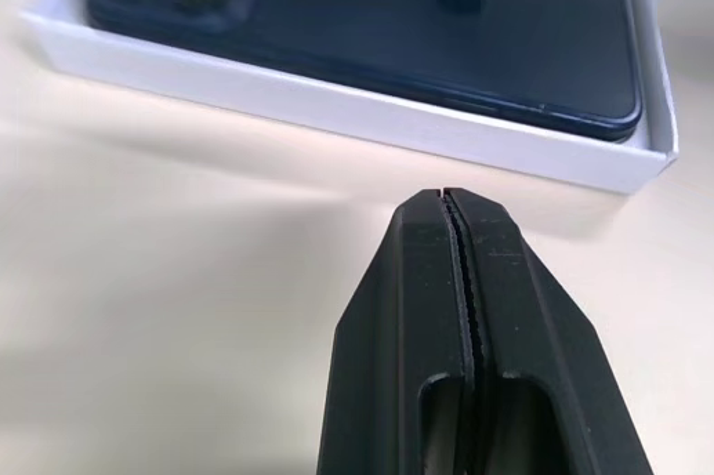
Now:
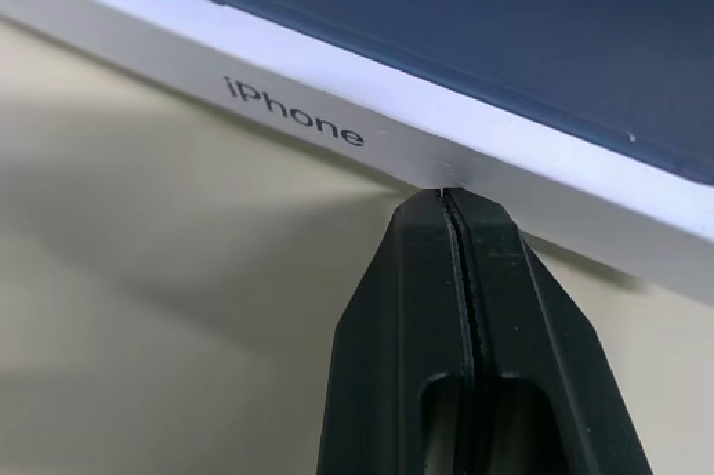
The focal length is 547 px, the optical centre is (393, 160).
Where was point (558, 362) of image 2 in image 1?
on the gripper
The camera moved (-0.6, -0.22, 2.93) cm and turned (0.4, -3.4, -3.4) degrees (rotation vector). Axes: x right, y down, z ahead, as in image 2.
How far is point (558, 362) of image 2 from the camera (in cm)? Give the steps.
Same point in image 1: it moves with the camera, so can't triangulate
Depth by eye ≈ 5.9 cm
